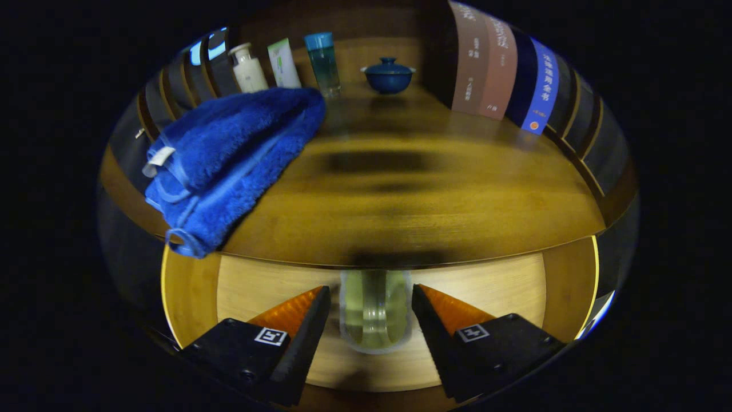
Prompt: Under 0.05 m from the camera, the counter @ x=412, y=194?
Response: no

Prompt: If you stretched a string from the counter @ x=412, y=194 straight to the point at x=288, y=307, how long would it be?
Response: about 0.110 m

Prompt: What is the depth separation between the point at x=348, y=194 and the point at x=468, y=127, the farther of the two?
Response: about 0.037 m

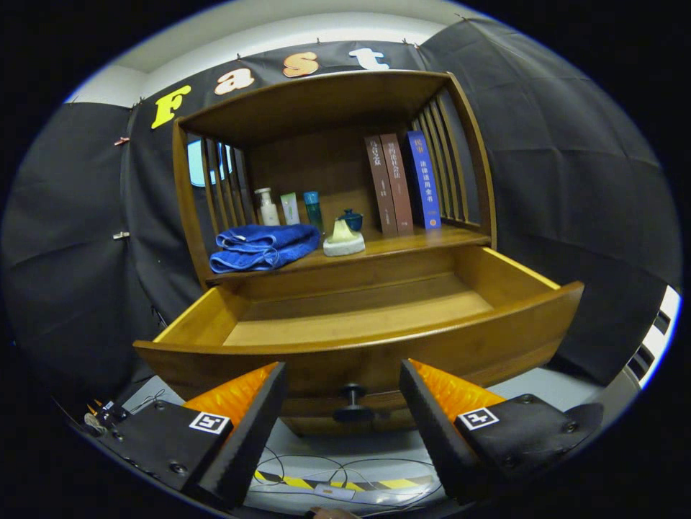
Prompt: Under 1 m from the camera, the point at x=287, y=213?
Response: yes

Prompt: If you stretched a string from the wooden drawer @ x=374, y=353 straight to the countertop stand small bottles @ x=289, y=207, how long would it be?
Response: about 0.541 m

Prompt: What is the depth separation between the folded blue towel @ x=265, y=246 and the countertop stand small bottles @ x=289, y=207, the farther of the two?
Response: about 0.204 m

